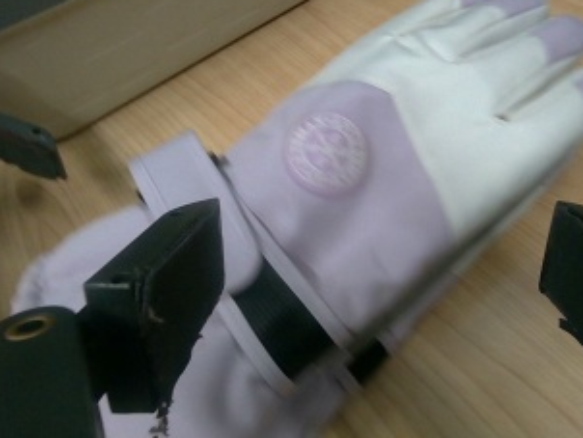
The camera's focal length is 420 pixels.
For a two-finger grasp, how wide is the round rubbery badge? About 2.7 cm
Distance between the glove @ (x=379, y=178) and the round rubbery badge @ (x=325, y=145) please About 2.1 cm
